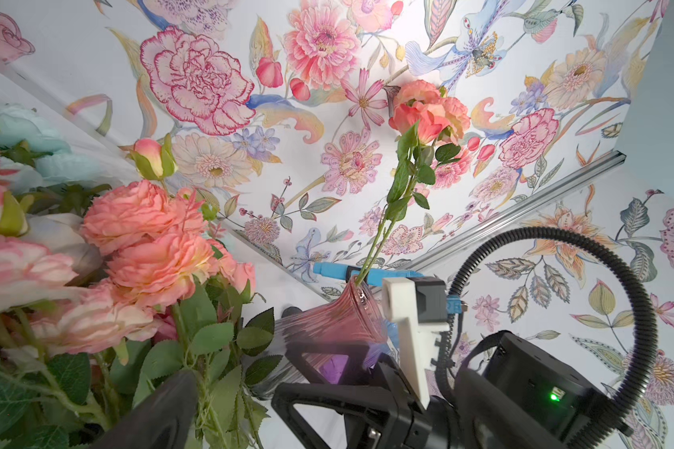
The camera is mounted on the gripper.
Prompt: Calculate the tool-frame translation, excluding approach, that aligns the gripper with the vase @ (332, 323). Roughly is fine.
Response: Aligning the claw with the vase @ (332, 323) in the end effector's frame takes 1cm to the right and 19cm down.

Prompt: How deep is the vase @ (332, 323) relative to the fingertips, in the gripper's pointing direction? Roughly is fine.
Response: The along-axis distance from the fingertips to the vase @ (332, 323) works out to 22cm.

